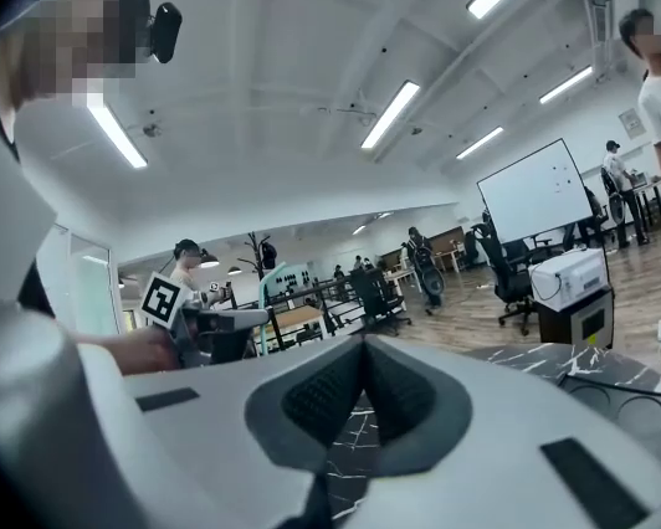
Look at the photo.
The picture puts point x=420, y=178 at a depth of 4.28 meters.
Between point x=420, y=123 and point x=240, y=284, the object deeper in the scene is point x=240, y=284.
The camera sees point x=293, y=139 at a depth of 3.12 meters.
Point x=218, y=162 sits 3.08 meters from the camera.
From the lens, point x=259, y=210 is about 3.15 meters away.
